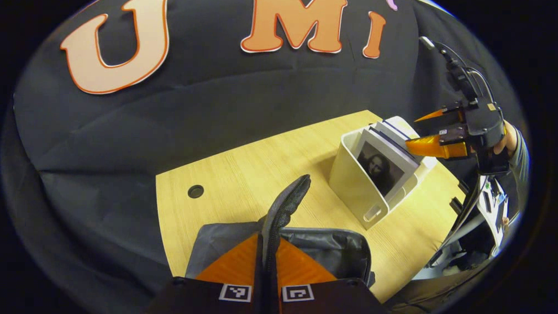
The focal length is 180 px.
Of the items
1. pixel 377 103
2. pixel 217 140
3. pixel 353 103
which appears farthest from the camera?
pixel 377 103

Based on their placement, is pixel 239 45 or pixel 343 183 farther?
pixel 343 183

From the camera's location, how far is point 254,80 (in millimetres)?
477

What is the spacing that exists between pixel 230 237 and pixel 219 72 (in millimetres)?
491

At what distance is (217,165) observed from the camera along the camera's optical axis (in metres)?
0.609

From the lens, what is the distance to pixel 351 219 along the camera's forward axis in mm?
463

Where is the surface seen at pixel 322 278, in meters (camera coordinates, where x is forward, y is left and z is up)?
(0.074, -0.026, -0.076)

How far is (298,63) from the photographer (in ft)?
1.617

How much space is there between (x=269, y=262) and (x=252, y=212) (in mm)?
401

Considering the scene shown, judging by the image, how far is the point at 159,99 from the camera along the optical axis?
0.371 meters

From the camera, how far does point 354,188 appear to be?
17.35 inches

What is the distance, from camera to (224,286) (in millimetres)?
59

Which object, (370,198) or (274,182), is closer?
(370,198)

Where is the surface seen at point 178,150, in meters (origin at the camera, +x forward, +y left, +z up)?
(0.537, 0.346, 0.031)

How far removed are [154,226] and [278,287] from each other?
738mm

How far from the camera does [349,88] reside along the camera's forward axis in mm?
698

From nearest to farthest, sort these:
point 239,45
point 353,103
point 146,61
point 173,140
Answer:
point 146,61, point 239,45, point 173,140, point 353,103

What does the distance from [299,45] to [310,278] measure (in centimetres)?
58.8

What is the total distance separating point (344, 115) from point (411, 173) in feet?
2.166

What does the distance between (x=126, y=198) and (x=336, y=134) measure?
3.234ft

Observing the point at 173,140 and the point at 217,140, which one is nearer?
the point at 173,140

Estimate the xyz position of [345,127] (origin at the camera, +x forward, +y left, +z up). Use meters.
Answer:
(0.814, -0.329, 0.166)

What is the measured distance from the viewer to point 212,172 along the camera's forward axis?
1.920 ft
